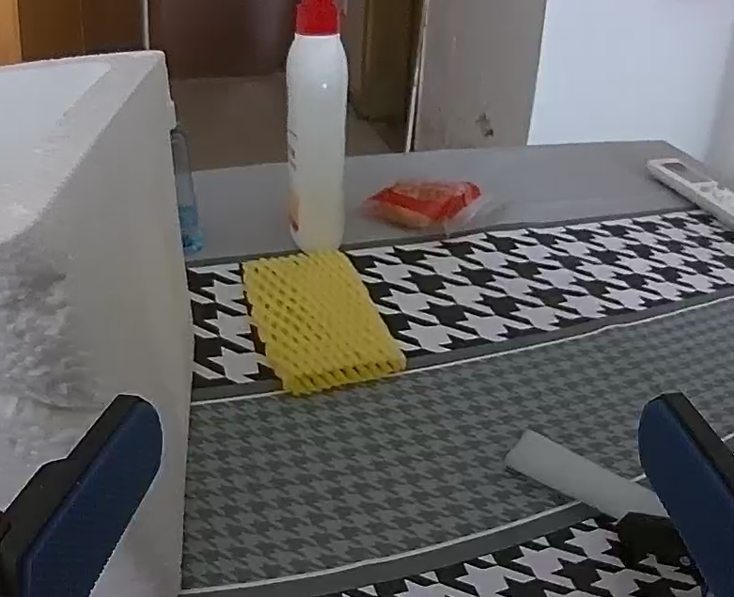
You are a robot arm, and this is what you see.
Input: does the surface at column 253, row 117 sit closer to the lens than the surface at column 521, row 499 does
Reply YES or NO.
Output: NO
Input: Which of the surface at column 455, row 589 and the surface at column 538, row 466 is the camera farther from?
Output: That would be the surface at column 538, row 466.
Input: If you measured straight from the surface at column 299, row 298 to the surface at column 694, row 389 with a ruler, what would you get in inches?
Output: Roughly 9.3 inches in a straight line.
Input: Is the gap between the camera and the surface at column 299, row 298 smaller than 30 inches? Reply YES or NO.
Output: YES
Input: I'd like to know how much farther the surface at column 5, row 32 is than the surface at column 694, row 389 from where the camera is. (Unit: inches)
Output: Around 29.8 inches, I think.
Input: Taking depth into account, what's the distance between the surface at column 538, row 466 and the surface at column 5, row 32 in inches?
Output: That's roughly 55.0 inches.
